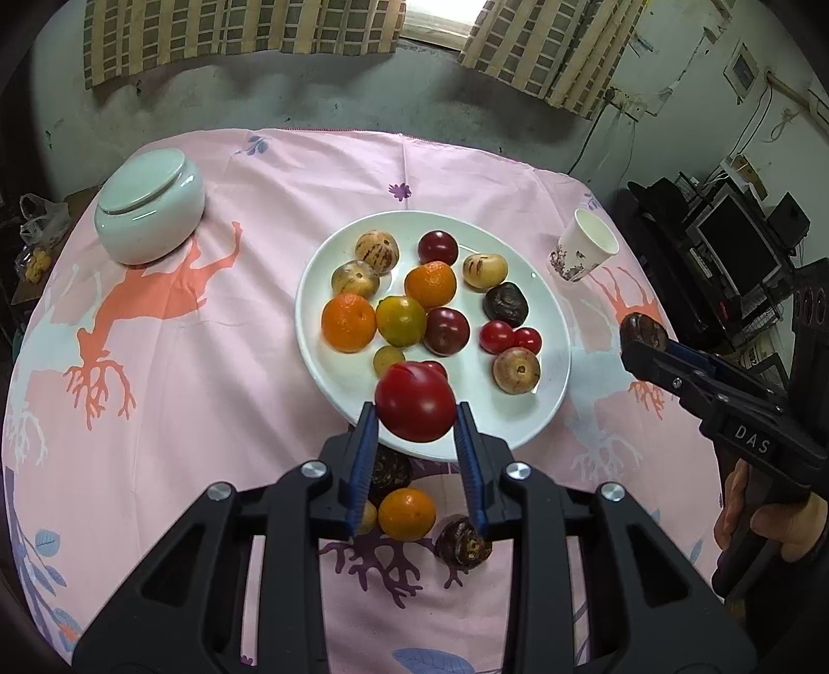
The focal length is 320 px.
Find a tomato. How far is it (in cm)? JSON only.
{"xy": [415, 401], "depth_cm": 11.3}
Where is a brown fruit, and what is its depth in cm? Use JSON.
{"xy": [517, 369], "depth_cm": 25.8}
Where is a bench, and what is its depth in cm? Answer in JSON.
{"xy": [207, 362], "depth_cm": 22.3}
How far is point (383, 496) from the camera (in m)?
0.20
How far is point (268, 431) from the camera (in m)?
0.21
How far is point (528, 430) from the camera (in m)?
0.23
